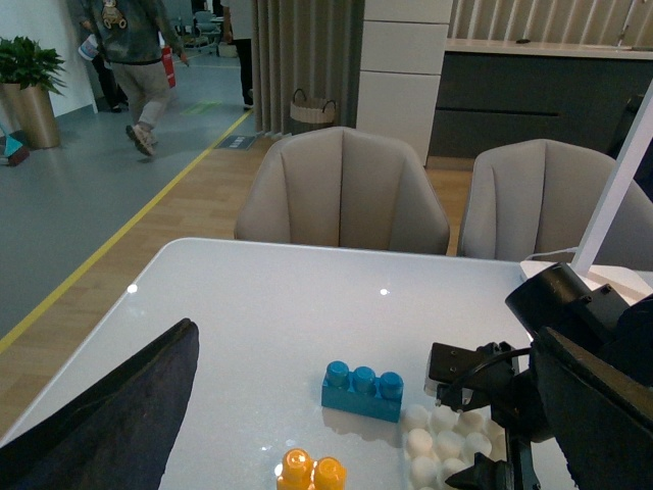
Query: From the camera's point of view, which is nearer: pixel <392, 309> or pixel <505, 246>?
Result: pixel <392, 309>
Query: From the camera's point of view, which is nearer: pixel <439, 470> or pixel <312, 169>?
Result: pixel <439, 470>
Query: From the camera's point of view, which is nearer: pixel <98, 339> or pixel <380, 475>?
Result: pixel <380, 475>
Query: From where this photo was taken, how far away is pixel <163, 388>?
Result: 82 mm
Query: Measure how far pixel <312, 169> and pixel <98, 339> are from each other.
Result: 531 mm
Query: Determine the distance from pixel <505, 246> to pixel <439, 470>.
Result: 615 mm
